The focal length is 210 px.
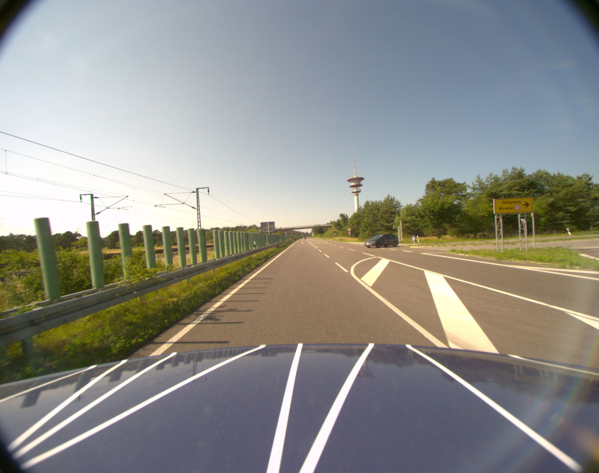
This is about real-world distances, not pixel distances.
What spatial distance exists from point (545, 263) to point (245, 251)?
48.5 ft

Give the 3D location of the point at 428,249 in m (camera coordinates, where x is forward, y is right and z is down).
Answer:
(19.44, 11.81, 1.01)

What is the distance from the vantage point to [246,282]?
7.93 m

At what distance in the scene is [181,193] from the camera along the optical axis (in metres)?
26.3

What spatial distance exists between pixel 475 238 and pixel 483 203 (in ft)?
17.9

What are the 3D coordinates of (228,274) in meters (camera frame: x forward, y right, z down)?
(9.29, -3.19, 1.55)

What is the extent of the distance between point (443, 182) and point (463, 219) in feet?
130

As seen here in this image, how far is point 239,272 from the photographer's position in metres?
9.78

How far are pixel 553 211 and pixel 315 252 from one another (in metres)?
44.7

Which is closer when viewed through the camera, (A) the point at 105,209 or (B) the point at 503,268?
(B) the point at 503,268

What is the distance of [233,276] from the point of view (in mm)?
8451

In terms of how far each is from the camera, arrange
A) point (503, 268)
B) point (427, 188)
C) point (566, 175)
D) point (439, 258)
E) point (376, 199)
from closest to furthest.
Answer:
point (503, 268), point (439, 258), point (566, 175), point (376, 199), point (427, 188)

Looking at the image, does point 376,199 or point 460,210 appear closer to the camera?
point 460,210

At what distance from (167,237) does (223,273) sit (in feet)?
13.0

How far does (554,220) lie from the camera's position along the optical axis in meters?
36.0

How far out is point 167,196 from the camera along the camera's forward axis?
2632 cm

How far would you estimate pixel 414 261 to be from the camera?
12.3 metres

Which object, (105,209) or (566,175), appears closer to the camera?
(105,209)

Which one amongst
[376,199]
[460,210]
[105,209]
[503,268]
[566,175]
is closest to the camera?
[503,268]

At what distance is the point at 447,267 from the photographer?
9683 mm

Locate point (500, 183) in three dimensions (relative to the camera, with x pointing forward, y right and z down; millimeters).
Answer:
(33992, 32351, -8899)

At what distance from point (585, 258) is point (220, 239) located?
60.8 ft

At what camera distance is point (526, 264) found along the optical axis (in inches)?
372
